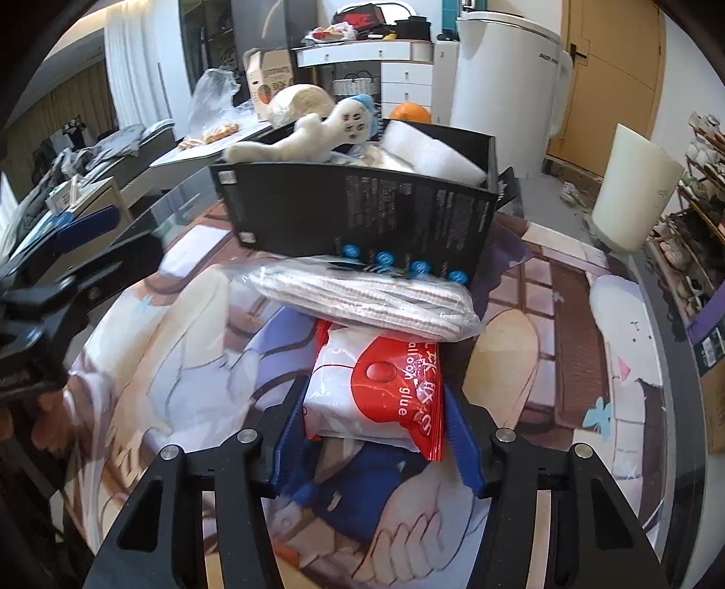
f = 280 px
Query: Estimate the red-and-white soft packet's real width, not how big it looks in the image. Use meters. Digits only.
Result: 0.052
